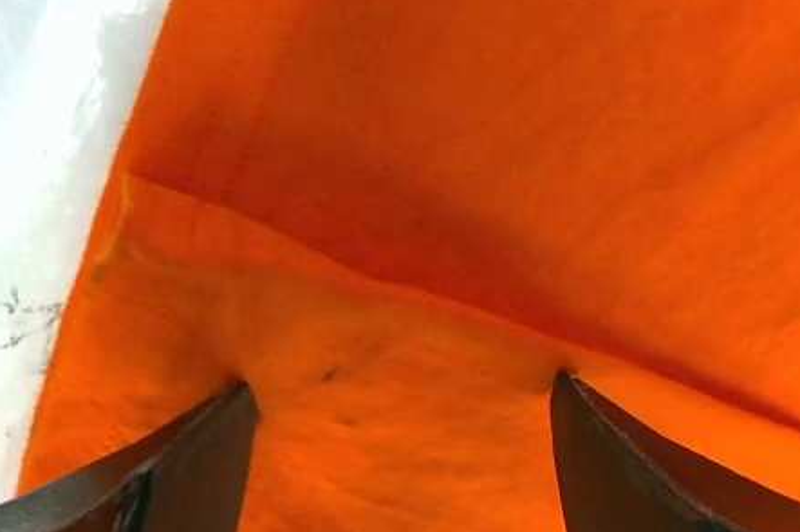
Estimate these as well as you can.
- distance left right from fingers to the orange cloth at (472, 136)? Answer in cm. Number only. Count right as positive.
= +1.4
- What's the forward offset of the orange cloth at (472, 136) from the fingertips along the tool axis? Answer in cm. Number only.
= 2.8
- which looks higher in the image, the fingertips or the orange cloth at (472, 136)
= the orange cloth at (472, 136)
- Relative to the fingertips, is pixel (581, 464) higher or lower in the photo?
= lower
